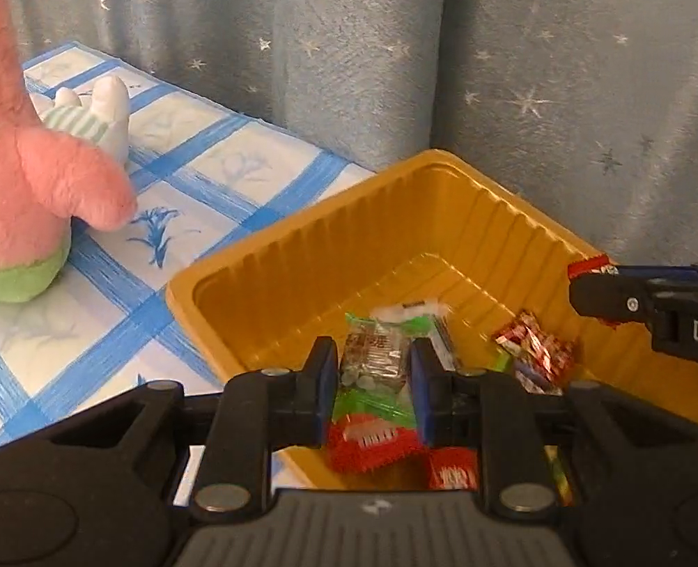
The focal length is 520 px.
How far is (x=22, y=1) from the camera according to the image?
66.7 centimetres

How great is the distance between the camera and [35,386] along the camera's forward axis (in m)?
0.279

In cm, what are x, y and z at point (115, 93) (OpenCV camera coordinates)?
(-19.7, -15.3, 38.1)

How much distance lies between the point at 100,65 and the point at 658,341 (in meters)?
0.648

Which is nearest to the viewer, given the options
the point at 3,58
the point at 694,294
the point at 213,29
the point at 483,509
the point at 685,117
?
the point at 483,509

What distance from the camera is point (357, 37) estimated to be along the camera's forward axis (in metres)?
0.343

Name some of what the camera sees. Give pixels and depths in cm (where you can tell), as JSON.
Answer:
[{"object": "green-wrapped candy", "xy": [374, 360]}, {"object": "yellow tray", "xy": [278, 262], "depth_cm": 29.0}]

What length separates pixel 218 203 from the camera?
398 mm

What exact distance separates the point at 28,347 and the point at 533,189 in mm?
439

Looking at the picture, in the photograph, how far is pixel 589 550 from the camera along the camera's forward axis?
0.166 feet

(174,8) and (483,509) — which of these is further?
(174,8)

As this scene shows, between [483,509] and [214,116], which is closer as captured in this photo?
[483,509]

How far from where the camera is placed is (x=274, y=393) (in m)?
0.102

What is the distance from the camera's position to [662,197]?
333 millimetres

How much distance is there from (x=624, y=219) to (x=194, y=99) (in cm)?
43.3

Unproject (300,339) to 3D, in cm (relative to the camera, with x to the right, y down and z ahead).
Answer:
(-3.0, 3.5, 31.7)

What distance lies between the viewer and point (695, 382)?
249mm

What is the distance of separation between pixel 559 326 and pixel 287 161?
26.1 cm
